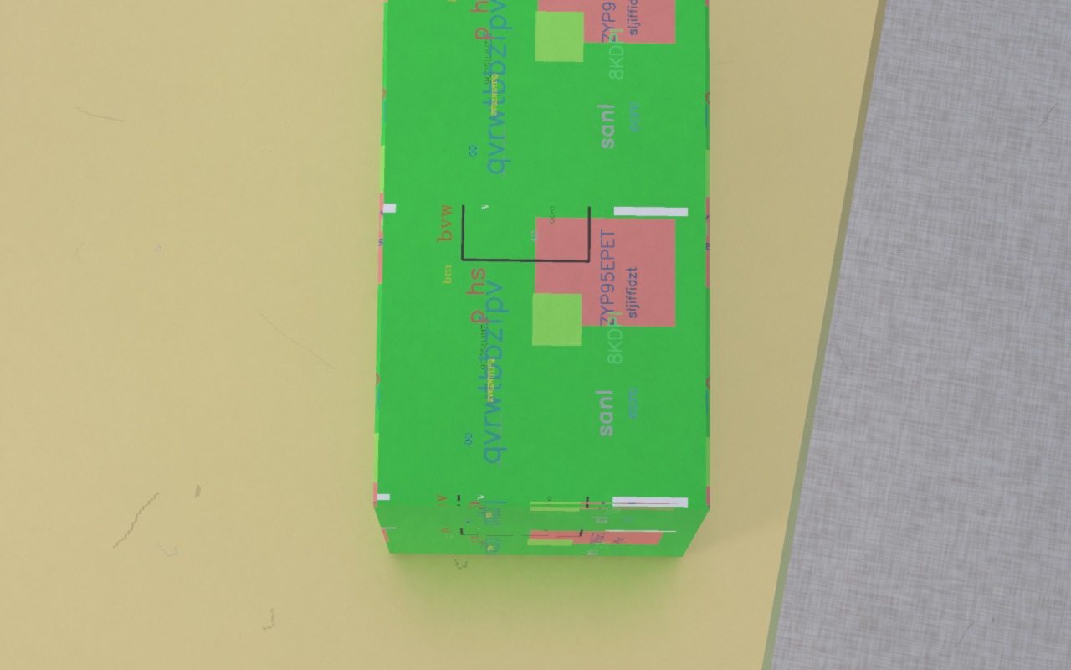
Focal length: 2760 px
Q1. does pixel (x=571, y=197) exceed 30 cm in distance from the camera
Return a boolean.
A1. true

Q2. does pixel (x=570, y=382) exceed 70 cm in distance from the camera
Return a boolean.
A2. false

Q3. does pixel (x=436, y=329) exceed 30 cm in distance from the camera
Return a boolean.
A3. true

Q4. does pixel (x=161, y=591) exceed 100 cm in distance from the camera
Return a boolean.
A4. false

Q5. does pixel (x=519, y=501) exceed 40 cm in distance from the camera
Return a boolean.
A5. true

